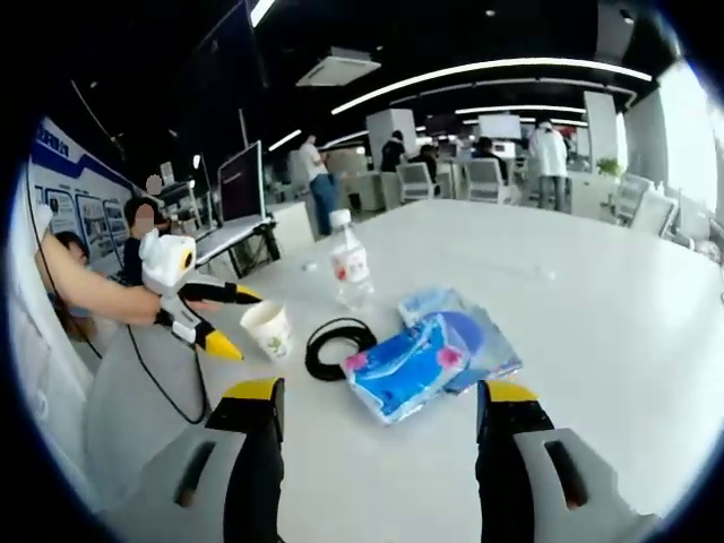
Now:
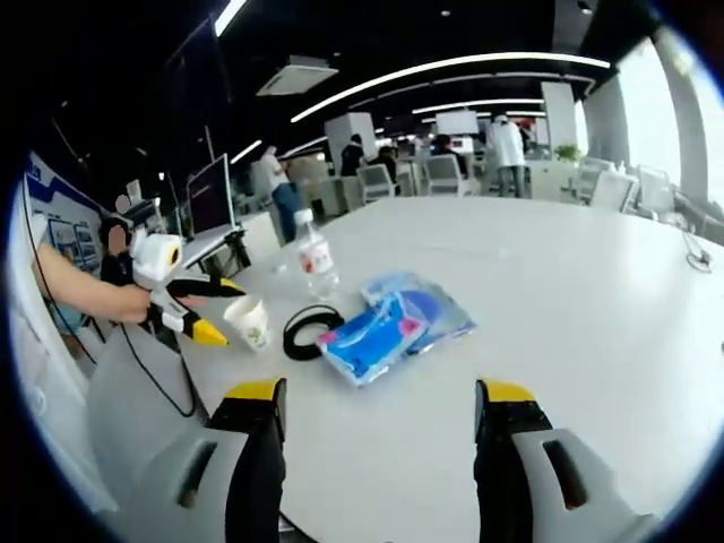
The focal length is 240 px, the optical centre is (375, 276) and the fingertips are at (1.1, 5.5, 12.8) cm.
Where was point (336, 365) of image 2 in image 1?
[364, 399]
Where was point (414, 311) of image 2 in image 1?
[455, 339]
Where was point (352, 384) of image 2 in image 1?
[380, 421]
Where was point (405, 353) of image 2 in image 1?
[442, 390]
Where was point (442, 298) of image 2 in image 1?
[487, 325]
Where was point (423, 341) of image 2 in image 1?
[464, 378]
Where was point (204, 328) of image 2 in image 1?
[217, 340]
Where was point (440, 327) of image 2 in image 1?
[482, 360]
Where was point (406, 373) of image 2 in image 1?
[443, 413]
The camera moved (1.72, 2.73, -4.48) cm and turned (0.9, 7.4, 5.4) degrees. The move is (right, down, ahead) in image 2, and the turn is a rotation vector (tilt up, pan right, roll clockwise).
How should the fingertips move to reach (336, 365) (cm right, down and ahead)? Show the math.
Match in image 1: (364, 399)
Lens distortion: too large to triangulate
Depth by eye ≈ 26.6 cm
Right of the camera ≈ -4.6 cm
Down from the camera ≈ 10.6 cm
Offset = (right, down, depth) − fingertips = (-4.6, 10.6, 26.6) − (1.1, 5.5, 12.8) = (-5.7, 5.1, 13.8) cm
If I closed now, would that point be between the fingertips? no
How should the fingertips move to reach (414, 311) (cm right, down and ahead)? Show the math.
Match in image 1: (455, 339)
Lens distortion: too large to triangulate
Depth by eye ≈ 32.5 cm
Right of the camera ≈ 5.3 cm
Down from the camera ≈ 4.9 cm
Offset = (right, down, depth) − fingertips = (5.3, 4.9, 32.5) − (1.1, 5.5, 12.8) = (4.2, -0.6, 19.7) cm
If I closed now, would that point be between the fingertips? no
